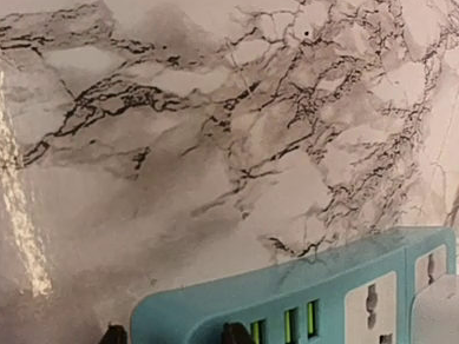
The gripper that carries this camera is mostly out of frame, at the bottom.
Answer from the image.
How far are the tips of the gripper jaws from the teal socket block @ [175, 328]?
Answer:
0.5 centimeters
